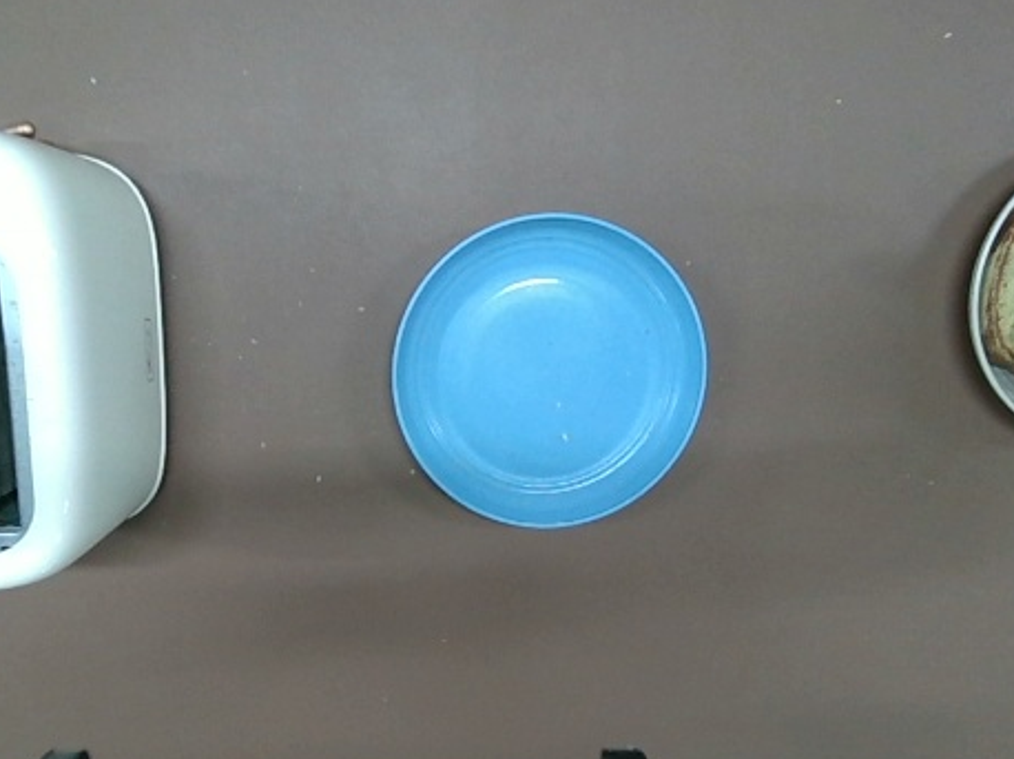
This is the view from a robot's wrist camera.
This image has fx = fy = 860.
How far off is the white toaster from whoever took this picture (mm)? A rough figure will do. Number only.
401
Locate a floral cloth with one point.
Not in frame.
